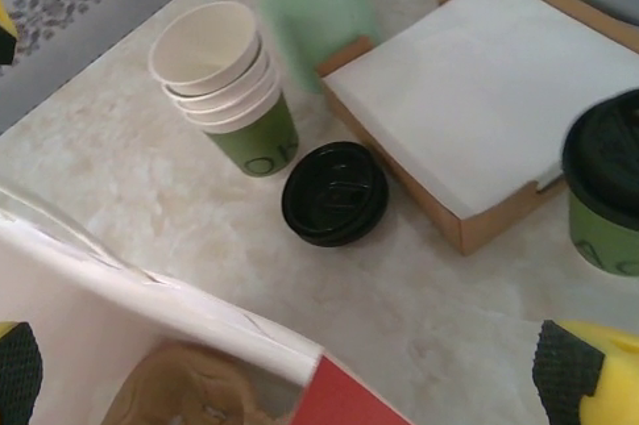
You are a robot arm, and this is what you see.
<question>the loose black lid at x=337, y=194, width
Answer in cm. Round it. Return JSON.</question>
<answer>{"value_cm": 9}</answer>
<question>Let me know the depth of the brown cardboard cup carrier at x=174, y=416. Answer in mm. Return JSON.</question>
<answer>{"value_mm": 372}</answer>
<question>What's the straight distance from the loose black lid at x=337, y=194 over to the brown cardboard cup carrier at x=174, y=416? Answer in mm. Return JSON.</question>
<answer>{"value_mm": 210}</answer>
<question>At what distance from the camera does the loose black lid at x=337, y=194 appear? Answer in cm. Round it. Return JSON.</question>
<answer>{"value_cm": 44}</answer>
